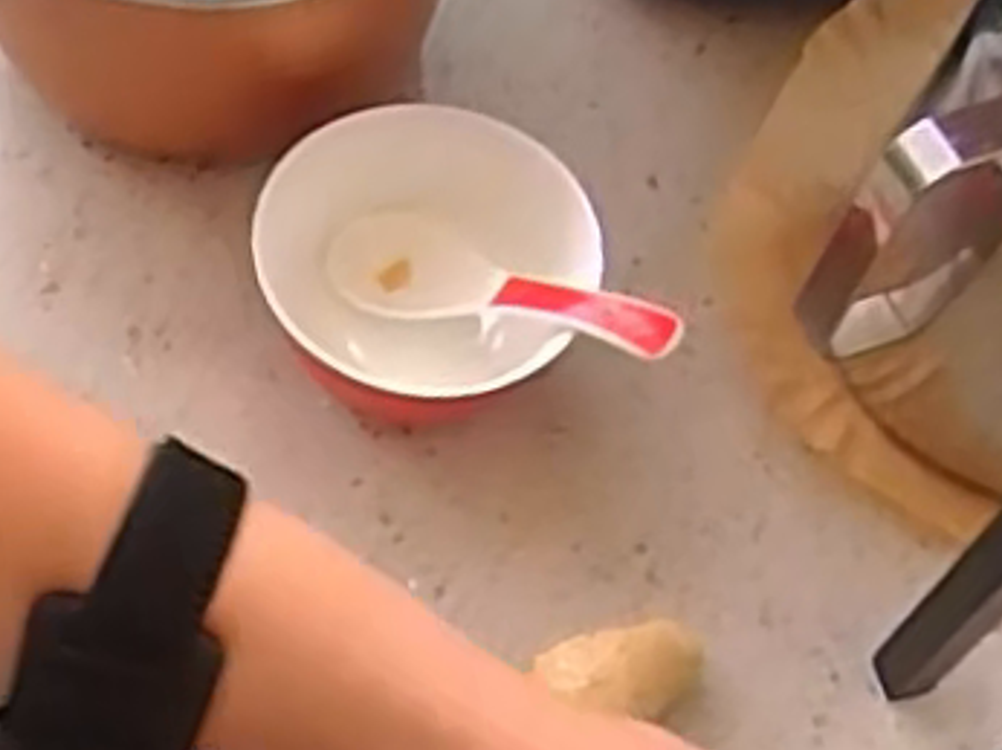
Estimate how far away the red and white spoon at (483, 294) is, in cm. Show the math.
Edge pixels: (325, 261), (678, 315)
Real size parallel to the image plane: about 11.8 cm
Apparent size = sqrt((678 - 325)^2 + (315 - 261)^2) = 357 px
Focal length: about 1660 px
Distance = focal length * real size / apparent size = 1660 * 11.8 / 357 = 54.9 cm
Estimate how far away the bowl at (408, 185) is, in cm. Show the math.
Edge pixels: (251, 264), (605, 264)
Real size parallel to the image plane: about 11.9 cm
Apparent size = 605 - 251 = 354 px
Distance = focal length * real size / apparent size = 1660 * 11.9 / 354 = 55.8 cm
